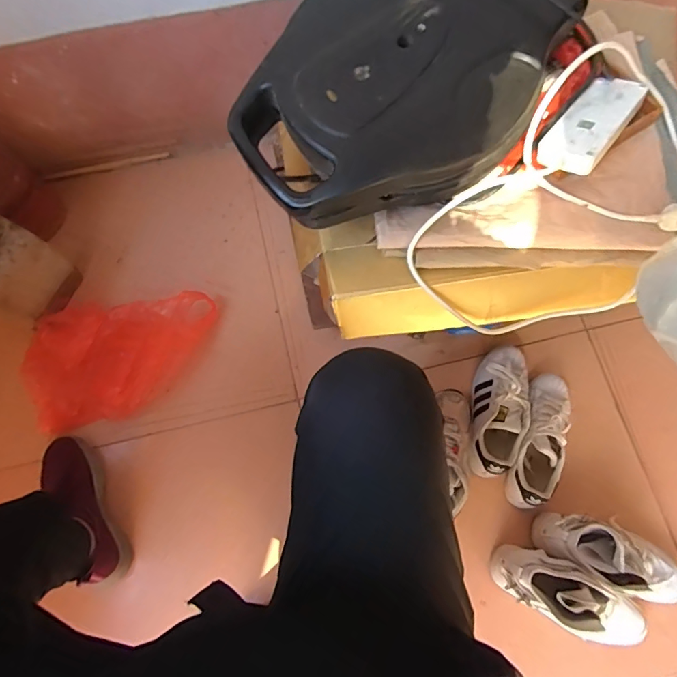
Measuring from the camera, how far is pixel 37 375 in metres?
0.842

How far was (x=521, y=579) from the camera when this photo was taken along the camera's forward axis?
695 millimetres

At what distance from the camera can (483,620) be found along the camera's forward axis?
76.3 centimetres

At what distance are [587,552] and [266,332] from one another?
673 millimetres

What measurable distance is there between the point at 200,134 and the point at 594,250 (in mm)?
817

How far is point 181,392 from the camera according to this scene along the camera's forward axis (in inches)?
33.82

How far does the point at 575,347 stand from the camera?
0.912 metres

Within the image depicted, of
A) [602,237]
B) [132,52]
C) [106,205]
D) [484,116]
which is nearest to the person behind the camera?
[484,116]

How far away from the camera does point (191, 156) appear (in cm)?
102.0

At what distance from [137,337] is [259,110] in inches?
19.25

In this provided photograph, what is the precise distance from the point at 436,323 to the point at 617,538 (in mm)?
441

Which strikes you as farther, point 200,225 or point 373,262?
point 200,225

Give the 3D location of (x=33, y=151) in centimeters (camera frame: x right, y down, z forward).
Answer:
(-59.0, -36.1, 86.3)

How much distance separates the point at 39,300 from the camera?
33.48 inches

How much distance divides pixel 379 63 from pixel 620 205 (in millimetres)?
371

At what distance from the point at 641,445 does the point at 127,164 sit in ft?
4.033

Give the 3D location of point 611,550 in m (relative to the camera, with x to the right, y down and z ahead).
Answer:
(0.423, 0.329, 0.693)

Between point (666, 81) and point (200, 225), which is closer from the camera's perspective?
point (666, 81)

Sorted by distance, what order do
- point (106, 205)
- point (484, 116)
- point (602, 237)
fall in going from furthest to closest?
point (106, 205) → point (602, 237) → point (484, 116)

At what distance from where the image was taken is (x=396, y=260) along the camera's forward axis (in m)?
0.633

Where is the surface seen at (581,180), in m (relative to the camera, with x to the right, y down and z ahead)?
(0.341, -0.222, 0.628)

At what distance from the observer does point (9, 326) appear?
85.2 cm

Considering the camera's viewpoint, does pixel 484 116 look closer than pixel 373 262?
Yes
